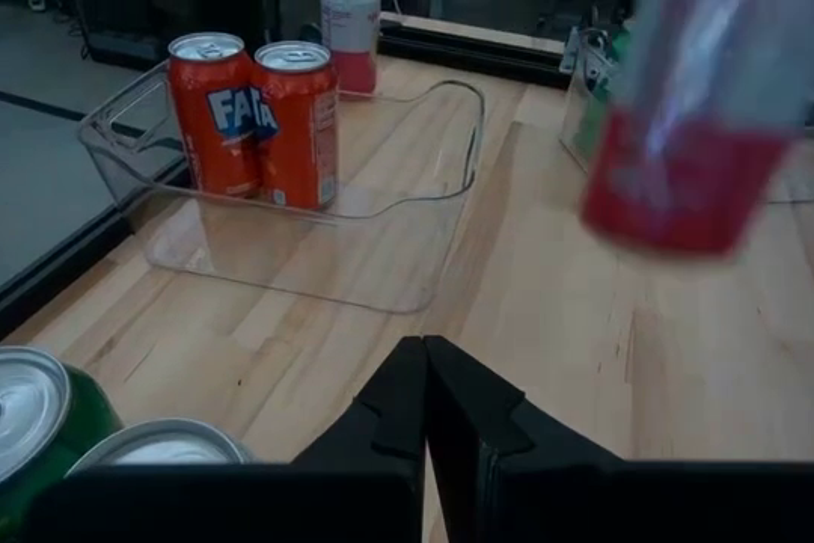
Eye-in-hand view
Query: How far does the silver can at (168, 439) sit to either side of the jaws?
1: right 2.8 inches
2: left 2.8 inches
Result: 2: left 2.8 inches
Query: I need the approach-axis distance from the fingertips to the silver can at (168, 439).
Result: 0.9 inches
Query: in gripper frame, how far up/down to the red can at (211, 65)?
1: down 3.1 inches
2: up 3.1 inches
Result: 2: up 3.1 inches
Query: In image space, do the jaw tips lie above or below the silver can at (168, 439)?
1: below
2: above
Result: 2: above
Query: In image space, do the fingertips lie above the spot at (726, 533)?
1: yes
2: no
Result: 1: yes
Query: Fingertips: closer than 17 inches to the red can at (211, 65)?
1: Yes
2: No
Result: 1: Yes
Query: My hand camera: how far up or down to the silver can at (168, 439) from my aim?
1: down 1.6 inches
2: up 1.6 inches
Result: 1: down 1.6 inches
